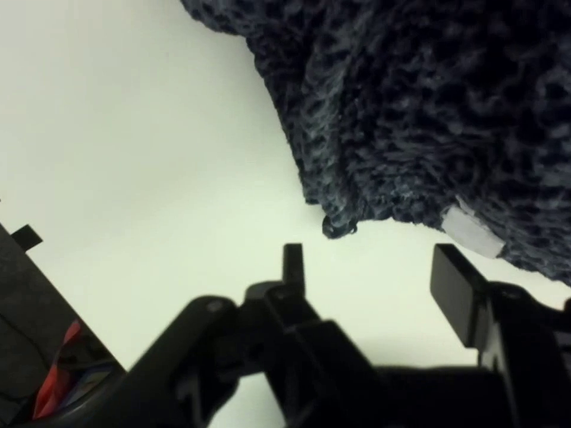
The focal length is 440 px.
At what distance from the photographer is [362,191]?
0.242 m

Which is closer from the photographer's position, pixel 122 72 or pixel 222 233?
pixel 122 72

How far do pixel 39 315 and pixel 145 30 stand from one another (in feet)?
4.835

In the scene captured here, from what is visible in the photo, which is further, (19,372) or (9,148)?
(19,372)

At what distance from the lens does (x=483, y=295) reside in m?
0.125

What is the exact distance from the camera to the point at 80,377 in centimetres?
83.9

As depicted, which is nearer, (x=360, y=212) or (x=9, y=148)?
(x=360, y=212)

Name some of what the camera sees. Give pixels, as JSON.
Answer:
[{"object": "white tag", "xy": [472, 232]}]

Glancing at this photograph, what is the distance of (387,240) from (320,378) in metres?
0.225

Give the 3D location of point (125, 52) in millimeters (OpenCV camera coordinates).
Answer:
(-101, -101, 274)

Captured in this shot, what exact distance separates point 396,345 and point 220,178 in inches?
7.31

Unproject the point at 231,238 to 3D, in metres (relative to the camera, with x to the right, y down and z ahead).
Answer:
(-0.040, 0.018, 0.320)

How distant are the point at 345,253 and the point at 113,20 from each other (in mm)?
212

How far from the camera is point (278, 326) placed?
0.359 feet

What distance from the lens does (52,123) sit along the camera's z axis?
304mm

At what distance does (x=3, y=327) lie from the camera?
59.46 inches

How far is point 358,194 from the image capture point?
0.244 m

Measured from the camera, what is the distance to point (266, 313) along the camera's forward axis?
119mm
